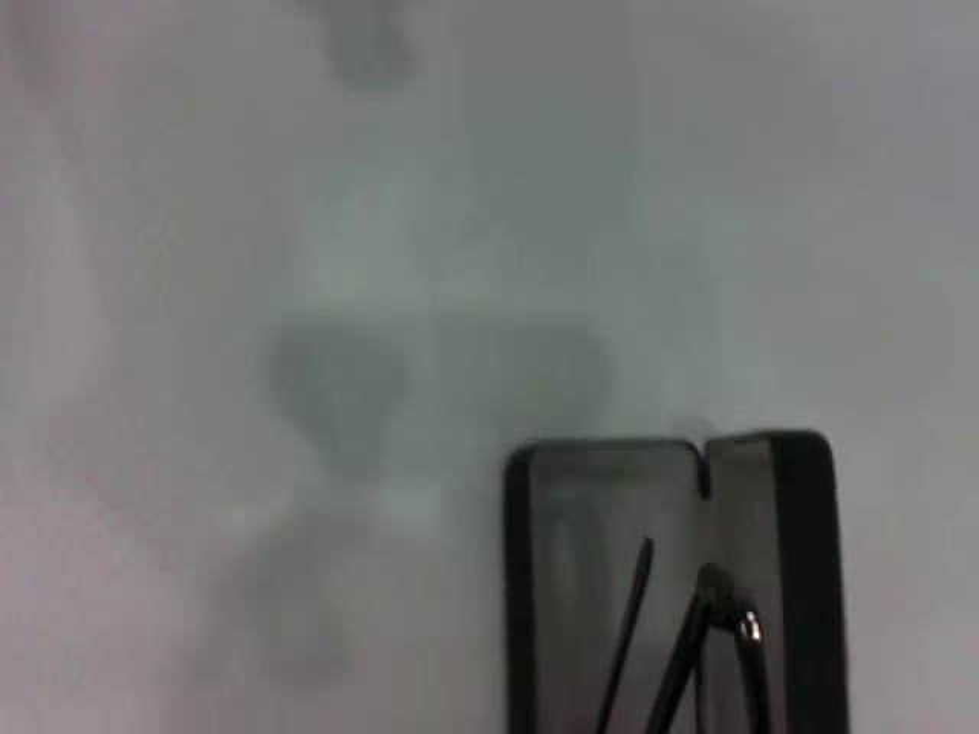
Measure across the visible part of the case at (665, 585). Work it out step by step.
Physical size ≈ 9.2 cm
Edges: (504, 590), (839, 581)
Size in pixels = √((839 − 504)² + (590 − 581)²) = 335 px
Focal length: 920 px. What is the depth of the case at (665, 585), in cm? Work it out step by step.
Depth = focal length × physical size ÷ size in pixels = 920 × 9.2 ÷ 335 = 25.3 cm
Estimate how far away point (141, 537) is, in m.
0.22
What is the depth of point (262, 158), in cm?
25.0
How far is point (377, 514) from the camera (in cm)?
25.2
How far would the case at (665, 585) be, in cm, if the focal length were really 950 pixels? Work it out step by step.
Depth = focal length × physical size ÷ size in pixels = 950 × 9.2 ÷ 335 = 26.1 cm
